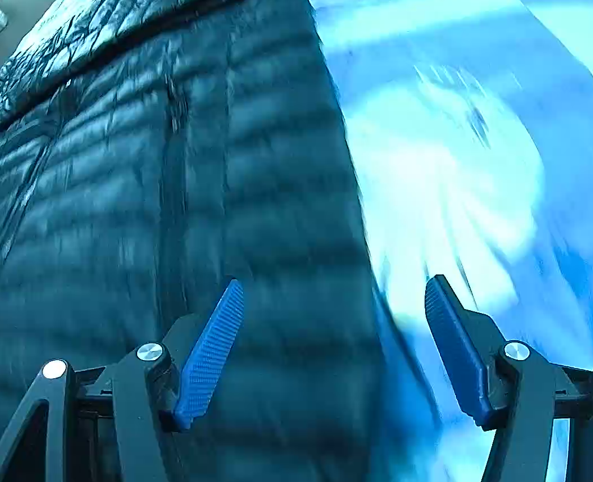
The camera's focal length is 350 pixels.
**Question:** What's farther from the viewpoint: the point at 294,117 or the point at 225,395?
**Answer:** The point at 294,117.

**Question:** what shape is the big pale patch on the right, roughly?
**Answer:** rounded, like a rough circle

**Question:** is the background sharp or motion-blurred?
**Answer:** motion-blurred

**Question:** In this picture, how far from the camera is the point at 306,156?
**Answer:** 16.3 centimetres.

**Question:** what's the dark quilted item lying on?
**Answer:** blue and white patterned fabric

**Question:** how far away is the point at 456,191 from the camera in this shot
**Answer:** 14.5 centimetres.

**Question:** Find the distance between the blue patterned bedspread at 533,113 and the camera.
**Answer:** 14.3 centimetres.

